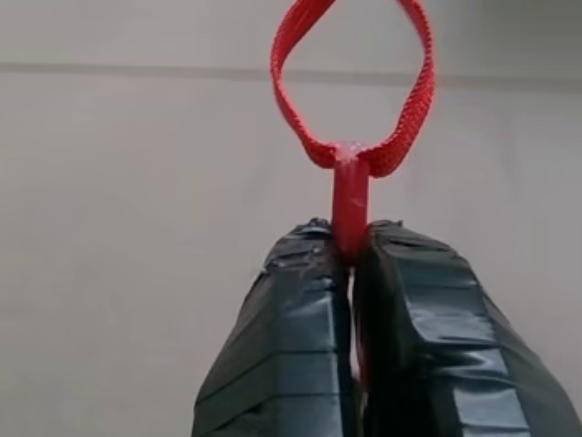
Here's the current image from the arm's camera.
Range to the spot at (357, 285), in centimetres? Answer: Approx. 8.6 cm
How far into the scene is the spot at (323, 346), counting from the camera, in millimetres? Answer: Approx. 65 mm
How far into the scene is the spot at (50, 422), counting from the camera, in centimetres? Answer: Approx. 16.9 cm
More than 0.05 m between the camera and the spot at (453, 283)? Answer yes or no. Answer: Yes
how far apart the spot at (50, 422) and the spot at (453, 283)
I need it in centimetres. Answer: Approx. 13.2 cm
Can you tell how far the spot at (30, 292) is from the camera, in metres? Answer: Approx. 0.193 m
